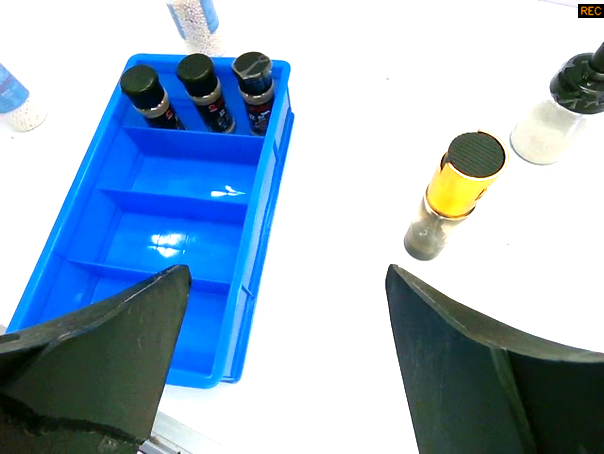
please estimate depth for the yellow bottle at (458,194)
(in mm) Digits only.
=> 268
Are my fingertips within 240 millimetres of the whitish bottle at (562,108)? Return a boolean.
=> False
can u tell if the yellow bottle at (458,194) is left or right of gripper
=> right
